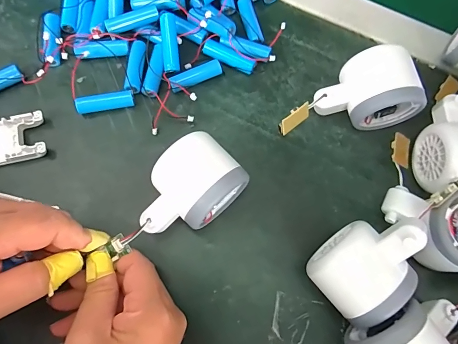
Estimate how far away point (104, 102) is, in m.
0.295
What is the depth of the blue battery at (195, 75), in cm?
31.2
